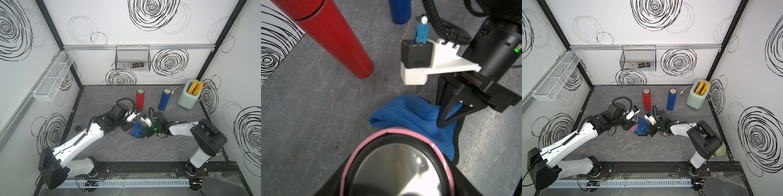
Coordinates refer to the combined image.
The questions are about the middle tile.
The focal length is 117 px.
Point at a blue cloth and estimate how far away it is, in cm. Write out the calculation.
Pixel: (411, 112)
Edges: (382, 105), (453, 136)
Size in the image = √((453 − 382)² + (136 − 105)²) = 77 px
Real size ≈ 13.3 cm
Distance = focal length × real size ÷ size in the image = 117 × 13.3 ÷ 77 = 20.2 cm
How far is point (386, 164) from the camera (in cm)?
6.7
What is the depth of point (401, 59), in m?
0.143
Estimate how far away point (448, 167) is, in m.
0.074
